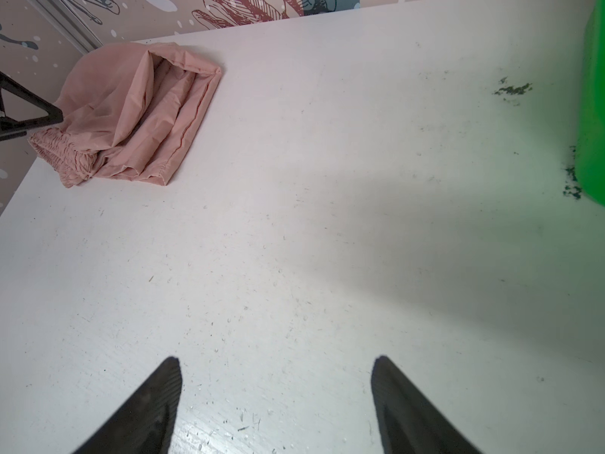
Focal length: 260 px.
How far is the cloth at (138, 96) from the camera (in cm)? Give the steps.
Physical span ≈ 25.5 cm
Opposite edges: (86, 179), (172, 43)
Span in the image = √((172 − 86)² + (179 − 43)²) = 161 px
Distance = focal length × physical span ÷ span in the image = 260 × 25.5 ÷ 161 = 41.2 cm
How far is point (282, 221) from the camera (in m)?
0.28
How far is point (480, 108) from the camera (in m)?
0.25
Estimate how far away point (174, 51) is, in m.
0.41
